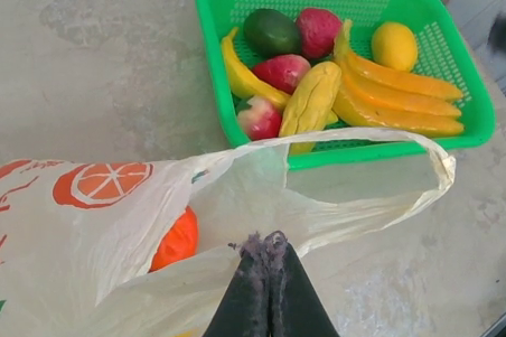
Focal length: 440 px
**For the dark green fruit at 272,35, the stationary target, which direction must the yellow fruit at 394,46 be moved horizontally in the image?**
Left.

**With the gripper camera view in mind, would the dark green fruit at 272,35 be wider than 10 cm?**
No.

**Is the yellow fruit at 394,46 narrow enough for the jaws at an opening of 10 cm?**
Yes.

